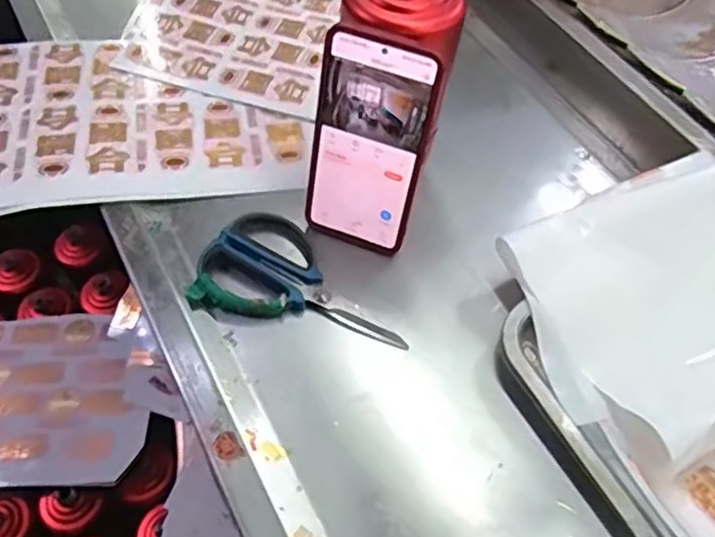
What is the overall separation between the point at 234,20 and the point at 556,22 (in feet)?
1.102

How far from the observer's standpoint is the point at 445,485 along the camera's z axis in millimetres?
430

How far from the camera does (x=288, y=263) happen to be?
509 mm

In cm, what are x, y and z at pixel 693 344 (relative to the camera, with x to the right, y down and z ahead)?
(24.0, 5.4, 47.7)

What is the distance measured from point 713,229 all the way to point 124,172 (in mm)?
475

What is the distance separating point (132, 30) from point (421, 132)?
389mm

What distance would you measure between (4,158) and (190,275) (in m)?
0.201

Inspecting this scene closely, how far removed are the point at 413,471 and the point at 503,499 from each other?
0.060 metres

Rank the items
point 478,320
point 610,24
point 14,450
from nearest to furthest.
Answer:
point 478,320 → point 610,24 → point 14,450

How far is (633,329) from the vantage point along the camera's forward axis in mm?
479

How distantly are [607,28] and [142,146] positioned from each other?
47.8 centimetres

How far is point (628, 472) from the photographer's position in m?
0.434

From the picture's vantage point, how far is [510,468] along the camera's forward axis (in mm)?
438

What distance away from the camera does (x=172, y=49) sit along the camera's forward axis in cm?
67.3

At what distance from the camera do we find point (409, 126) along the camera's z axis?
454mm

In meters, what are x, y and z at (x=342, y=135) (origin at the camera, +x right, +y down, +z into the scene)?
(-0.011, -0.095, 0.479)

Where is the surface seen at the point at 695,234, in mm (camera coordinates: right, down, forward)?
(261, -26, 515)

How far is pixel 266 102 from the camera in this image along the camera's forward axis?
2.072 ft

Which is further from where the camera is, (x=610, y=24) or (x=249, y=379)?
(x=610, y=24)

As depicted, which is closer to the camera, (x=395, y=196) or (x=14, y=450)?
(x=395, y=196)

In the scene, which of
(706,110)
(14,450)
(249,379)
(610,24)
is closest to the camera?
(249,379)

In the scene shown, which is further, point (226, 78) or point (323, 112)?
point (226, 78)

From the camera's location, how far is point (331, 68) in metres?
0.449
